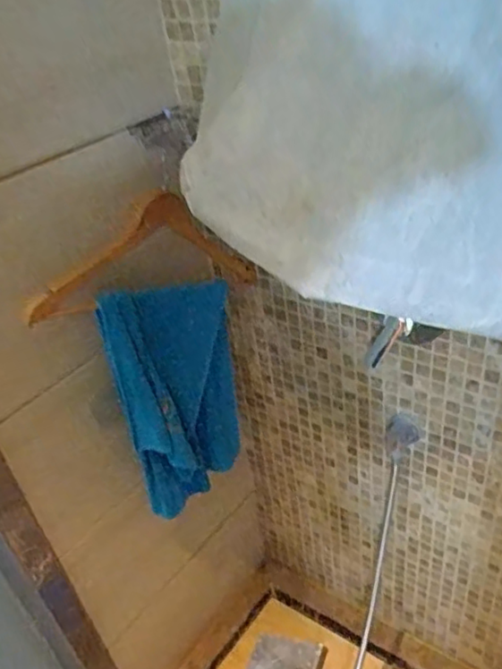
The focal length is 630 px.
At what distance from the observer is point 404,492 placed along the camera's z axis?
1170mm

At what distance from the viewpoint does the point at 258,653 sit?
0.621m

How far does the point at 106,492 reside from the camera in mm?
1122

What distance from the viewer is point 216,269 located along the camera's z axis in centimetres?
111.4

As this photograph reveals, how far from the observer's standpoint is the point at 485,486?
1.045 meters

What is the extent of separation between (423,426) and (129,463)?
52.4 centimetres

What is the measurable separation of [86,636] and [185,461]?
47.8cm

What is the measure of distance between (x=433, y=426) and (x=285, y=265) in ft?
1.621

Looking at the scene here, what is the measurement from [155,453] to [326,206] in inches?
22.29

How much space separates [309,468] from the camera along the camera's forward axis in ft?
4.352

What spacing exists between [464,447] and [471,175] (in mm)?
550

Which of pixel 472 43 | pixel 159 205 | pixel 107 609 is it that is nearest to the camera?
pixel 472 43

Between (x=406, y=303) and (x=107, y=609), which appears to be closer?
(x=406, y=303)

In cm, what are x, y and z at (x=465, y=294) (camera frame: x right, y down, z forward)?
(23.5, -4.3, 67.4)

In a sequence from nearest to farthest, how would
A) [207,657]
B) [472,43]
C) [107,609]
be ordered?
1. [472,43]
2. [107,609]
3. [207,657]

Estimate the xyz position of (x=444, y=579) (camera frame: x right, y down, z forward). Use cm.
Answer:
(40.7, 51.8, 124.9)

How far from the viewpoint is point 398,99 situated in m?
0.593

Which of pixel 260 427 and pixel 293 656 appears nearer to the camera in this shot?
pixel 293 656

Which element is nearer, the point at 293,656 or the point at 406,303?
the point at 293,656

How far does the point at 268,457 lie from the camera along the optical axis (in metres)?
1.388

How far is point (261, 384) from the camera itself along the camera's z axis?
4.140 feet

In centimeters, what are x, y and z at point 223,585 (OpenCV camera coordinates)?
(-6.8, 61.5, 149.0)

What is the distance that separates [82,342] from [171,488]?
33.8cm
